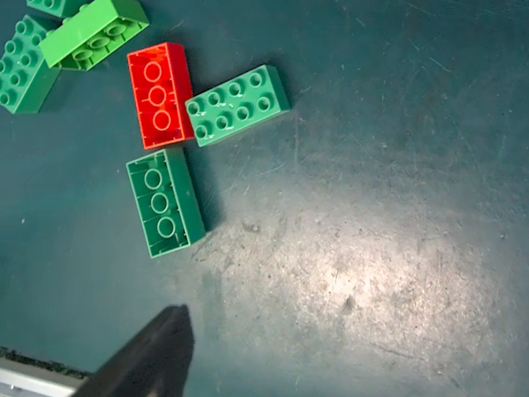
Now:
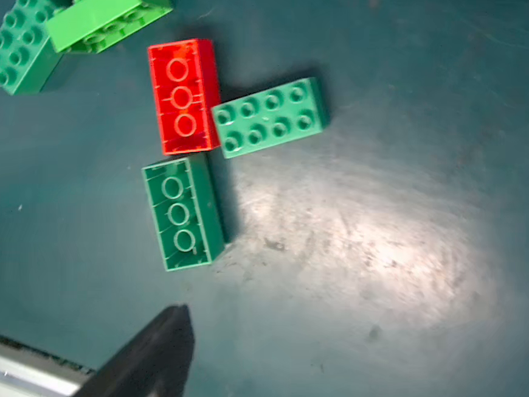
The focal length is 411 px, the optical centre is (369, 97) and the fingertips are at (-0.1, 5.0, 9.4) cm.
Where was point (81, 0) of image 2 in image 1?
[68, 21]
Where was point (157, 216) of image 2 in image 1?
[141, 207]
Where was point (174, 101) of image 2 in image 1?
[151, 100]
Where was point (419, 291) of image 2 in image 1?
[387, 256]
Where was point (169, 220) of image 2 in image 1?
[151, 209]
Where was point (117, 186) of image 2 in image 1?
[107, 189]
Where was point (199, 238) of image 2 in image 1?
[180, 224]
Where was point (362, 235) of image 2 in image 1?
[329, 208]
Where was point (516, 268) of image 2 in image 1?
[474, 223]
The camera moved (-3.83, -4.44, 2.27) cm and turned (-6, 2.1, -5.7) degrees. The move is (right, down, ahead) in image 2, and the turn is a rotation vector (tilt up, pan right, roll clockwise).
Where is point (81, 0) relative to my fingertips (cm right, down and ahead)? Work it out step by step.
In image 1: (68, 21)
Lens distortion: small
Without the rotation = (68, 21) rotated by (6, -2.1, 5.7) degrees = (47, -60)
Shift in y = -60 − 0 = -60 px
Pixels from centre = -60 − 97 = -157 px
Depth = (focal length × move down − pixels from centre × move ahead) ÷ shift = (411 × (-4.44) − (-157) × 2.27) ÷ (-60) = (-1824.84 − (-356.39)) ÷ (-60) = -1468.45 ÷ (-60) = 24.5 cm
Right of the camera ≈ -17.2 cm
Down from the camera ≈ -5.3 cm
Offset = (right, down, depth) − fingertips = (-17.2, -5.3, 24.5) − (-0.1, 5.0, 9.4) = (-17.1, -10.3, 15.1) cm
Between the fingers? no
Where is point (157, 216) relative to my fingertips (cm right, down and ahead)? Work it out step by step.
In image 1: (141, 207)
Lens distortion: small
Without the rotation = (141, 207) rotated by (6, -2.1, 5.7) degrees = (118, 140)
Shift in y = 140 − 216 = -76 px
Pixels from centre = 140 − 97 = 43 px
Depth = (focal length × move down − pixels from centre × move ahead) ÷ shift = (411 × (-4.44) − 43 × 2.27) ÷ (-76) = (-1824.84 − 97.61) ÷ (-76) = -1922.45 ÷ (-76) = 25.3 cm
Right of the camera ≈ -13.1 cm
Down from the camera ≈ 6.9 cm
Offset = (right, down, depth) − fingertips = (-13.1, 6.9, 25.3) − (-0.1, 5.0, 9.4) = (-13.0, 1.9, 15.9) cm
Between the fingers? no
